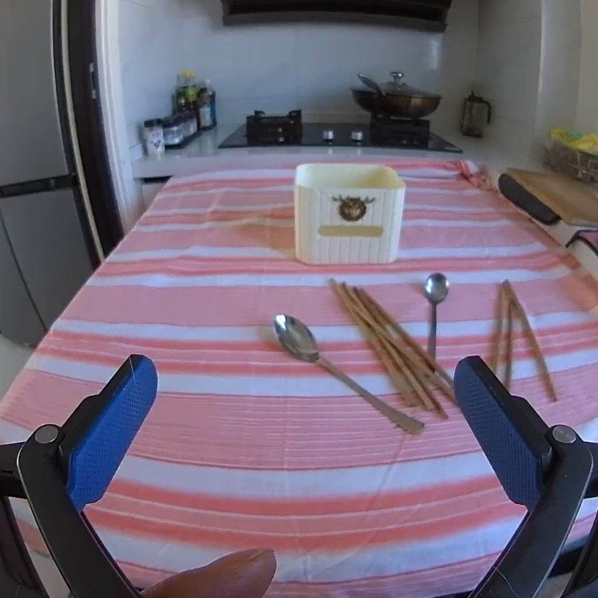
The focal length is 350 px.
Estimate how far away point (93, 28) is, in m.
0.644
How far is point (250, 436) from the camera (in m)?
0.282
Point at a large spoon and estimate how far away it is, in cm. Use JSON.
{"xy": [293, 334], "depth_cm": 37.7}
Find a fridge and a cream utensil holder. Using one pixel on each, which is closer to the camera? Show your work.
Fridge: at (10, 138), depth ≈ 78.9 cm
Cream utensil holder: at (346, 205), depth ≈ 48.4 cm
Depths: 48.4 < 78.9
Closer to the camera: cream utensil holder
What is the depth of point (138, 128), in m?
0.935
